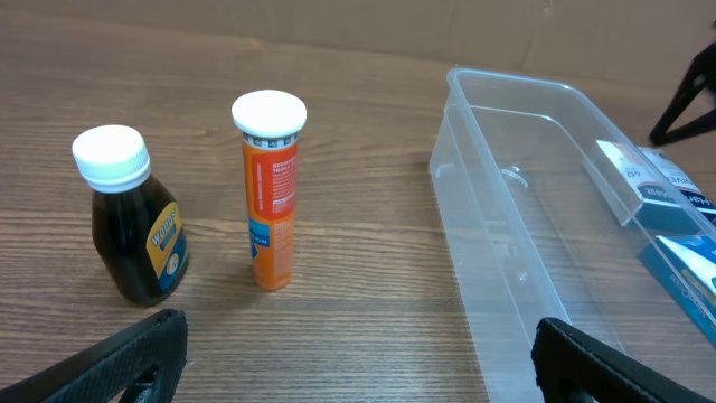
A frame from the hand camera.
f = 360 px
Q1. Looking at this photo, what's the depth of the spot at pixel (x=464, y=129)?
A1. 28.0 cm

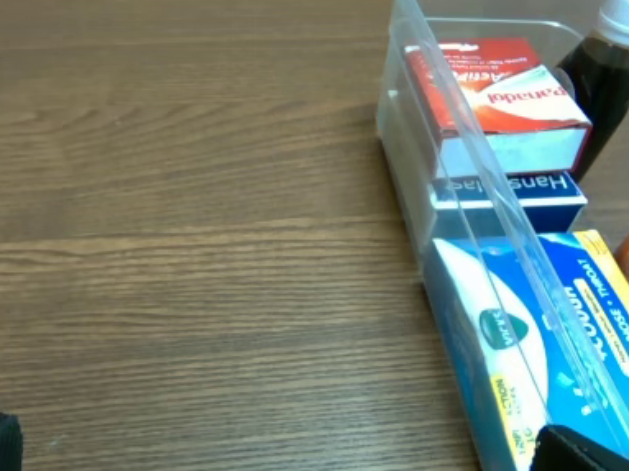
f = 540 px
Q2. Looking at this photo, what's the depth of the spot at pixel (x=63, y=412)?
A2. 21.3 cm

